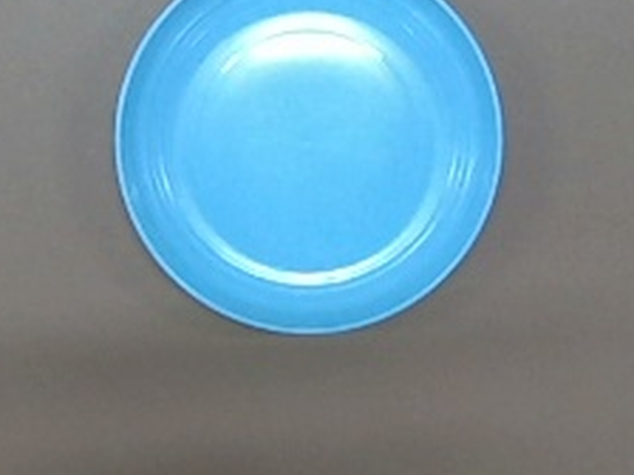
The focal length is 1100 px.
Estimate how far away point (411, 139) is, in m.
0.577
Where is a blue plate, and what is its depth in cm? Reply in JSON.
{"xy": [312, 120], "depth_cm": 57.5}
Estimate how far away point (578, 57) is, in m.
0.582
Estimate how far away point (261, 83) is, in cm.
57.1
